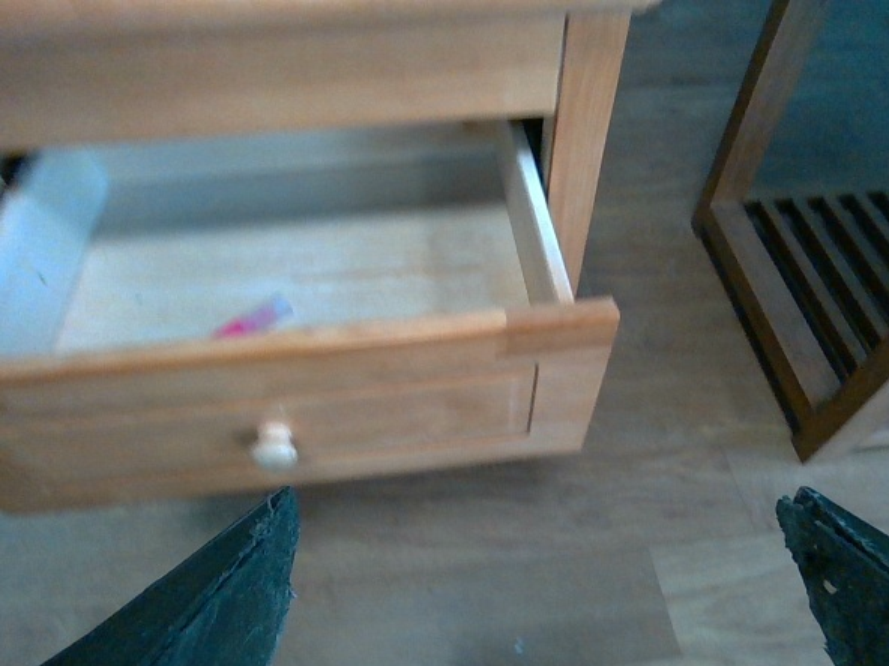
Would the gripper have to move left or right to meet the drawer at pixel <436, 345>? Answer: left
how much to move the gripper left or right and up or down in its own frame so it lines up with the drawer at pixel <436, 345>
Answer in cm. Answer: left: 3.1 cm, then down: 7.1 cm
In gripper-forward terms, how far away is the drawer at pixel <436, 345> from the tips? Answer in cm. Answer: 18.9 cm
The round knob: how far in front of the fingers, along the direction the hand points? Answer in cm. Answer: 19.1 cm
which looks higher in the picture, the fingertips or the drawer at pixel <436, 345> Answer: the drawer at pixel <436, 345>
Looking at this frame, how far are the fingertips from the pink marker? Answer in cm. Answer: 33.1 cm
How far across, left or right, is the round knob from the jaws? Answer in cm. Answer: left: 12.5 cm
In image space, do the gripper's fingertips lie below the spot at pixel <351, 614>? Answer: no
